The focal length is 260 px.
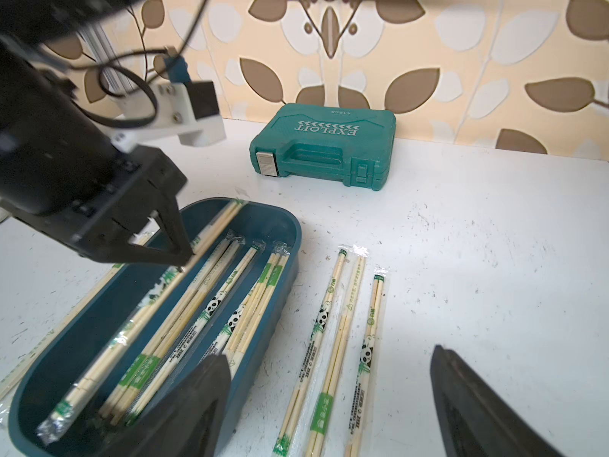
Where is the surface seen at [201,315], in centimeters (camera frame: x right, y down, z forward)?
(-11.4, 9.2, 30.0)

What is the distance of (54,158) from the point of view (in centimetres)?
14.3

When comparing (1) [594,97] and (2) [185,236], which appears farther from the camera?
(1) [594,97]

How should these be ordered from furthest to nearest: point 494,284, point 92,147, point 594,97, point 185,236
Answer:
1. point 594,97
2. point 494,284
3. point 185,236
4. point 92,147

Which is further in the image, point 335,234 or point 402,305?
point 335,234

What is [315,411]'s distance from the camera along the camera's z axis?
0.750 ft

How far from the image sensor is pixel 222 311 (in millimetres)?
303

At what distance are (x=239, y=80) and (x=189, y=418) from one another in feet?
2.227

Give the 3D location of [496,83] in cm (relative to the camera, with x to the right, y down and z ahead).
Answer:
(35.6, -25.0, 44.3)

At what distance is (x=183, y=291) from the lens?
0.328 meters

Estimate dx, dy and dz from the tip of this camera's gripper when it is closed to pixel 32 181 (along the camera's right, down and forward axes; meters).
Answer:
(-0.145, -0.071, 0.044)

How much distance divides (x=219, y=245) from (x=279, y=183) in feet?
0.517

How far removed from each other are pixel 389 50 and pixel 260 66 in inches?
11.27

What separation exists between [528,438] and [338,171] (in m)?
0.394

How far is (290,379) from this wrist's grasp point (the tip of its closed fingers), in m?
0.181

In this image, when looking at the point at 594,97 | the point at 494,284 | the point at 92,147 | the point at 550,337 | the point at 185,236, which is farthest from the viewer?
the point at 594,97

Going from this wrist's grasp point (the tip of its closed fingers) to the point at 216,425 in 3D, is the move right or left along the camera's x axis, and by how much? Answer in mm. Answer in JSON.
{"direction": "left", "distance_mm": 39}

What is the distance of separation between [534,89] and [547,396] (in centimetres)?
47.2

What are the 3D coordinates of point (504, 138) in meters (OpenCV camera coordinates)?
(0.410, -0.172, 0.490)

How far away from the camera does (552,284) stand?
284mm

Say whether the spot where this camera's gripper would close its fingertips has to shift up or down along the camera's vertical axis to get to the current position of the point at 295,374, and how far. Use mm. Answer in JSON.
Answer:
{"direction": "down", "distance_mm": 84}

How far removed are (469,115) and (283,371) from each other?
548mm

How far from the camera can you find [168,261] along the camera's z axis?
0.205m

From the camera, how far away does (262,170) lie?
474mm

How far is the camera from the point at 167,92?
190mm

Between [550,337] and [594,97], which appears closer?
[550,337]

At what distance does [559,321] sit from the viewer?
0.256 metres
